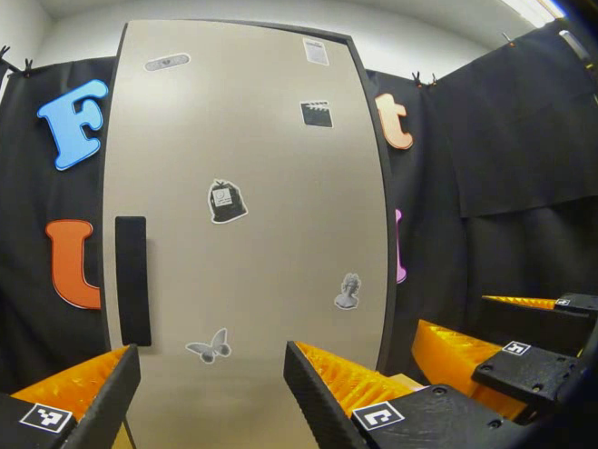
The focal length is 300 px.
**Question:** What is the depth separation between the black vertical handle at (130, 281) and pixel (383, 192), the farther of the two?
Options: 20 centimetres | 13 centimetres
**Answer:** 13 centimetres

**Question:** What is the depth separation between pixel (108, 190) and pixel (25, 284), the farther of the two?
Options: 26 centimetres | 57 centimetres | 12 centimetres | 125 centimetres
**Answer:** 26 centimetres

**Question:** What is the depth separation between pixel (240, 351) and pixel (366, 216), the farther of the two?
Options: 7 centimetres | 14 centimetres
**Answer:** 7 centimetres

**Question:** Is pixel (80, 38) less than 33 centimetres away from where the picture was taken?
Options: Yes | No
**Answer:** No

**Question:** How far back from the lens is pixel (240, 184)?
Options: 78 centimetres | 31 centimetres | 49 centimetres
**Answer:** 31 centimetres

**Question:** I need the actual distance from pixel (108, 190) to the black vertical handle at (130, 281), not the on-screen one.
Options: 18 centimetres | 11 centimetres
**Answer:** 11 centimetres

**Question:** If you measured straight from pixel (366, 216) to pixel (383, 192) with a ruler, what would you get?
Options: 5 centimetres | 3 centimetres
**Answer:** 5 centimetres

